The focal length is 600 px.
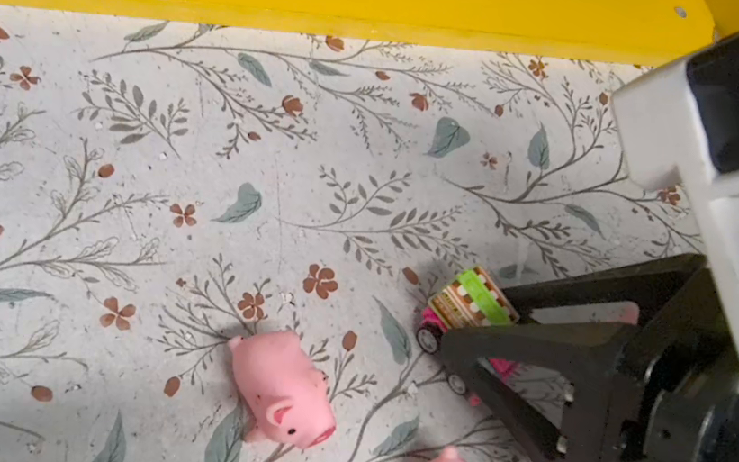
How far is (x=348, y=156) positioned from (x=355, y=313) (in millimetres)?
83

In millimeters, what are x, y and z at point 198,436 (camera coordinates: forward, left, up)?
(222, 67, -75)

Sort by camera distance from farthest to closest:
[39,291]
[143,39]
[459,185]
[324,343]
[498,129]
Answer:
[498,129] → [459,185] → [143,39] → [324,343] → [39,291]

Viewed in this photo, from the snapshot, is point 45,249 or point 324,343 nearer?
point 45,249

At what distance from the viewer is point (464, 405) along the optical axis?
0.924ft

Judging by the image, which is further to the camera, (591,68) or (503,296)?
(591,68)

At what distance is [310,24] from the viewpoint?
0.348m

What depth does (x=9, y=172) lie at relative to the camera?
240mm

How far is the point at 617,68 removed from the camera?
456mm

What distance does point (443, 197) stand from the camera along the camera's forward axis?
337mm

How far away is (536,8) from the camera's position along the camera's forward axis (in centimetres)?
43.4

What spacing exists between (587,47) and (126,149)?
0.299 m

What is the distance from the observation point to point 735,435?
0.668 ft

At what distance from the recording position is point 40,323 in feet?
0.708

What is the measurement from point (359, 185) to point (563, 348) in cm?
13.4

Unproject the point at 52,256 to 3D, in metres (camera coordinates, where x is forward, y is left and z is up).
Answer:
(0.231, 0.130, -0.009)

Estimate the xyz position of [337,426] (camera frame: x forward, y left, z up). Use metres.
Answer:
(0.249, 0.014, -0.078)

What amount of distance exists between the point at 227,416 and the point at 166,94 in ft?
0.495

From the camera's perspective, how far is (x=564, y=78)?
0.428 meters

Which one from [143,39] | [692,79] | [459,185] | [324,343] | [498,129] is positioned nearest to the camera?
[692,79]

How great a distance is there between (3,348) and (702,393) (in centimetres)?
23.4

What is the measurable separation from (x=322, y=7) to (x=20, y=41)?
0.159 metres

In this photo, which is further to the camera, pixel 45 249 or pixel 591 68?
pixel 591 68
